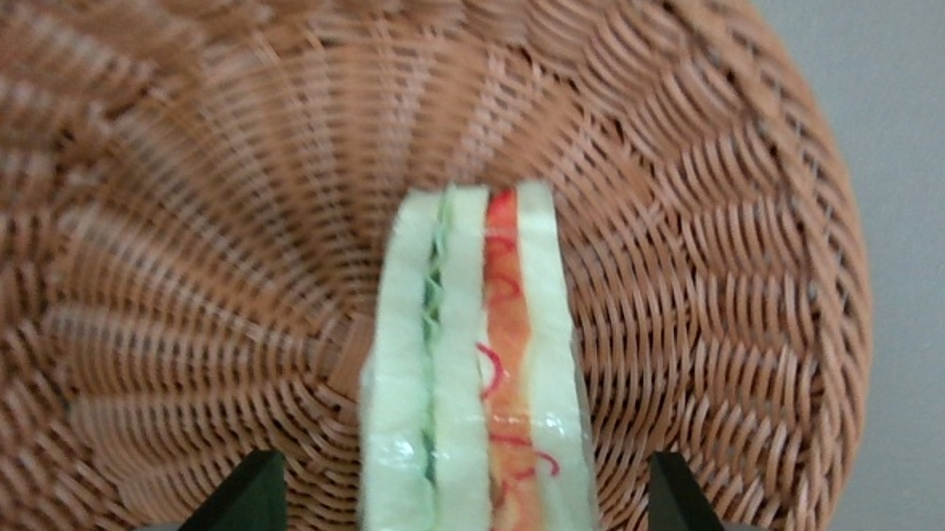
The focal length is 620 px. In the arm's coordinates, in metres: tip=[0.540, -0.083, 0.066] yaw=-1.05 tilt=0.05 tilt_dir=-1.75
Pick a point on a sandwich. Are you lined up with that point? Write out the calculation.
Sandwich: at (478, 432)
Spot straight below the gripper: (471, 462)
Error right in the image: about 0.002 m
Error up in the image: about 0.018 m
Image right, in the arm's axes = (cos(yaw), sin(yaw)) = (cos(-1.05), sin(-1.05)) = (0.498, -0.867)
Image up, in the arm's axes = (-sin(yaw), cos(yaw)) = (0.867, 0.498)
Move = error right * image right + error up * image up = 0.002 * (0.498, -0.867) + 0.018 * (0.867, 0.498) = (0.017, 0.007) m
Goal = tip + move = (0.540, -0.083) + (0.017, 0.007) = (0.557, -0.076) m
Length of the move = sqrt(0.017^2 + 0.007^2) = 0.018 m
Lined up (within 0.02 m)? 0.018 < 0.02, so yes
